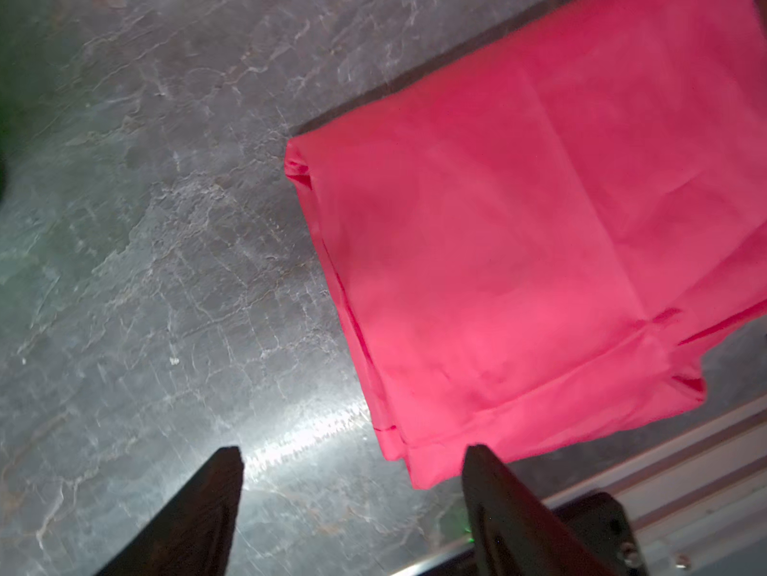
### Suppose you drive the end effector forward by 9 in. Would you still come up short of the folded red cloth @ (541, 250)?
no

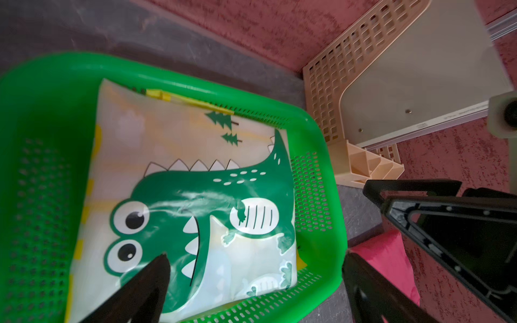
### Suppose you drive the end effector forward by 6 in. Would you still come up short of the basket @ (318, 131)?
yes

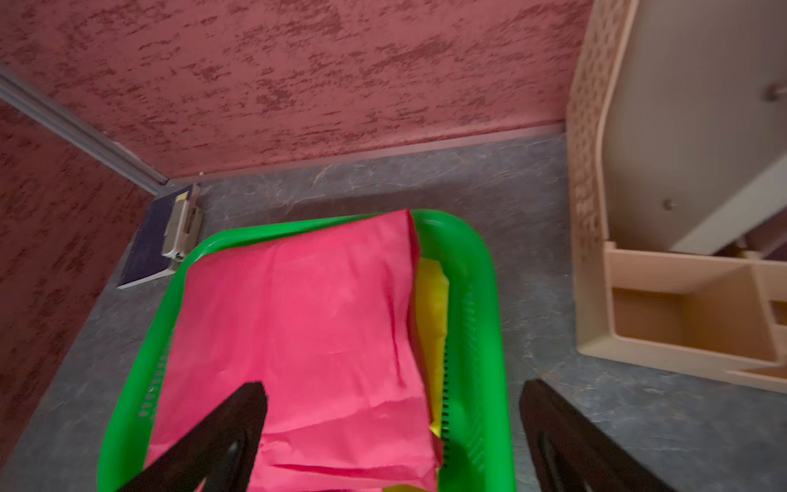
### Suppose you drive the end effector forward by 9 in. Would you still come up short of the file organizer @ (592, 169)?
no

